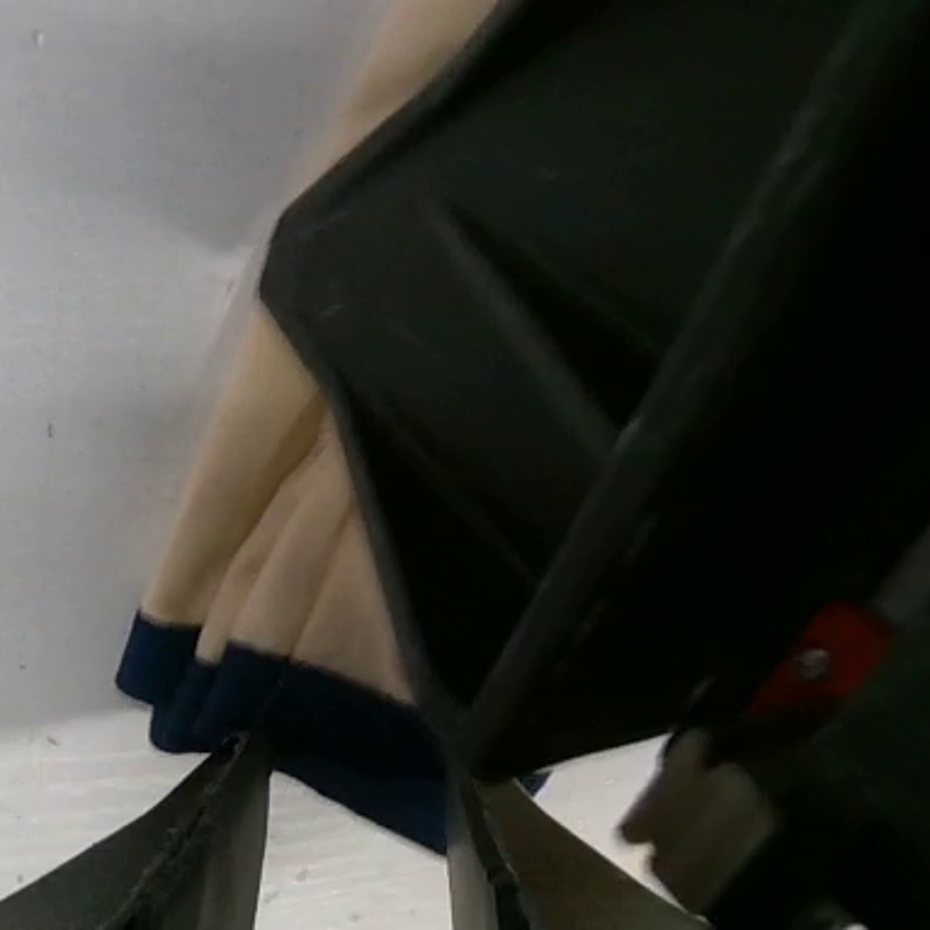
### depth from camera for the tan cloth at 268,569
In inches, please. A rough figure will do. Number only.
5

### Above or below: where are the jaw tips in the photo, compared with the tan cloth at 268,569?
below

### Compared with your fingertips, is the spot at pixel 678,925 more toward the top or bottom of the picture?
bottom

